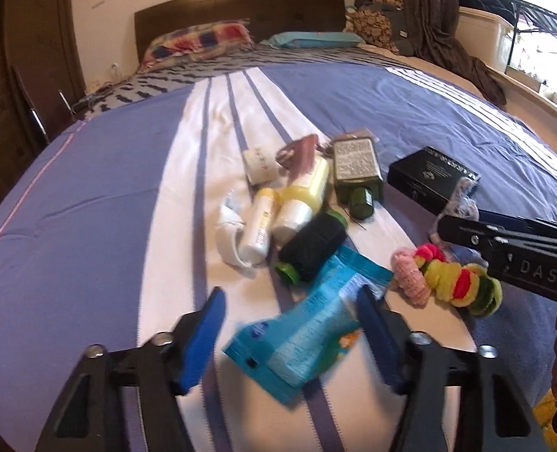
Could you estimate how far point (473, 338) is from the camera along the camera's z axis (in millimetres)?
104

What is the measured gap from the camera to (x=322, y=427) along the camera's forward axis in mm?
90

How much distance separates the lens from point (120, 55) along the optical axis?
3.886 ft

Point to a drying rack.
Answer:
[555,20]

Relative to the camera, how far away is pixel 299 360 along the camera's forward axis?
96 mm

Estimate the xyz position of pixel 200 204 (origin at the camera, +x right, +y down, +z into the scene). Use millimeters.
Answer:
(-71, -20, 218)

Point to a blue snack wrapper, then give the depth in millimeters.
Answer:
(308, 330), 102 millimeters

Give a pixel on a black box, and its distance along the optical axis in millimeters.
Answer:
(429, 177), 186 millimeters

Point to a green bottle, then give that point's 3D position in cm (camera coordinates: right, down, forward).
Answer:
(356,169), at (6.3, -4.6, 19.0)

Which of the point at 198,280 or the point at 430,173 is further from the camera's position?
the point at 430,173

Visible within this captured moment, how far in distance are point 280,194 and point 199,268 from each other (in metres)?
0.082

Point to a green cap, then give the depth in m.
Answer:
[362,204], 0.177 m

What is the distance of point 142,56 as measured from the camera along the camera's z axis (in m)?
1.205

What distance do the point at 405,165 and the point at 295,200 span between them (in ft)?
0.375

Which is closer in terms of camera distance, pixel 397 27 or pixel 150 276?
pixel 150 276

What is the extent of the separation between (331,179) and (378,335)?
15.9cm

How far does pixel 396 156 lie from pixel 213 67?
36.57 inches

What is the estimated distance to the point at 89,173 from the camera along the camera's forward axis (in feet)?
0.984

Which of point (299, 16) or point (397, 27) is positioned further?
point (299, 16)

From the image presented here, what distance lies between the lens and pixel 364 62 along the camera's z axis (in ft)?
2.744

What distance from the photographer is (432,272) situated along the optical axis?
0.124 m

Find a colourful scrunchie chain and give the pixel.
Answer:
(449,282)

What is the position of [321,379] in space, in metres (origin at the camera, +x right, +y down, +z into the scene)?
(0.021, 0.079, 0.108)
